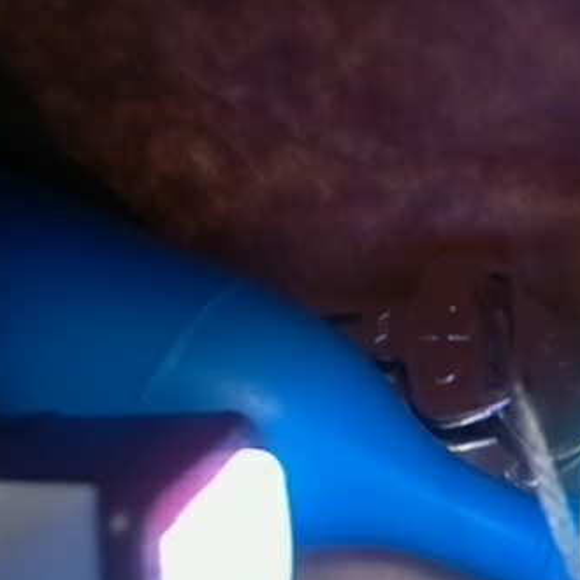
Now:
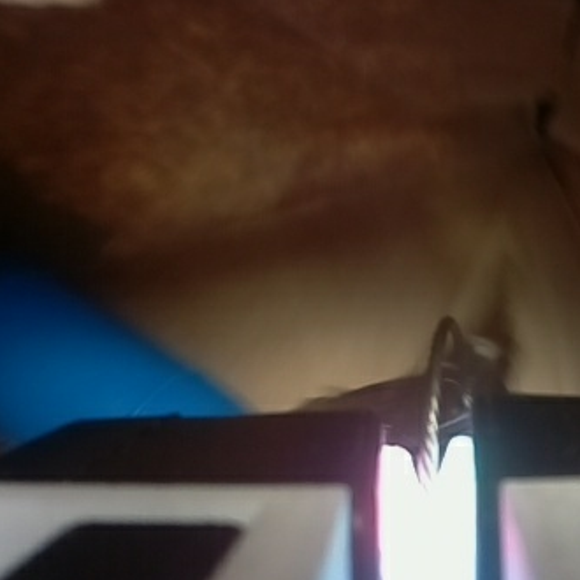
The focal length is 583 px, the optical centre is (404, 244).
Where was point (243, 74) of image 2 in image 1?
[372, 46]
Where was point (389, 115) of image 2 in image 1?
[567, 161]
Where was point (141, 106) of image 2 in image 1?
[221, 58]
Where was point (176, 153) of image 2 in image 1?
[257, 140]
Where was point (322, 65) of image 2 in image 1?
[490, 57]
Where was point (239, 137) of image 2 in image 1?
[346, 140]
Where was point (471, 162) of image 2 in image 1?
out of view
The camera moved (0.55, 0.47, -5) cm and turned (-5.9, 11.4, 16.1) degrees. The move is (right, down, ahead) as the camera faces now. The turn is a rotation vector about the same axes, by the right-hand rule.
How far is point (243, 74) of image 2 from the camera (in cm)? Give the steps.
Same point in image 1: (372, 46)
Lens distortion: small
Without the rotation = (372, 46) rotated by (5.9, -11.4, -16.1) degrees = (182, 2)
Disparity in y = 2 - 74 = -72 px
Pixels from centre = 2 - 244 = -242 px
Depth = (focal length * move down - pixels from centre * move ahead) / disparity = (583 * 0.47 - (-242) * (-5)) / (-72) = (274.01 - 1210) / (-72) = -935.99 / (-72) = 13.0 cm
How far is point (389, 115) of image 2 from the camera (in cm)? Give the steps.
Same point in image 1: (567, 161)
Lens distortion: small
Without the rotation = (567, 161) rotated by (5.9, -11.4, -16.1) degrees = (414, 77)
Disparity in y = 77 - 115 = -38 px
Pixels from centre = 77 - 244 = -167 px
Depth = (focal length * move down - pixels from centre * move ahead) / disparity = (583 * 0.47 - (-167) * (-5)) / (-38) = (274.01 - 835) / (-38) = -560.99 / (-38) = 14.8 cm
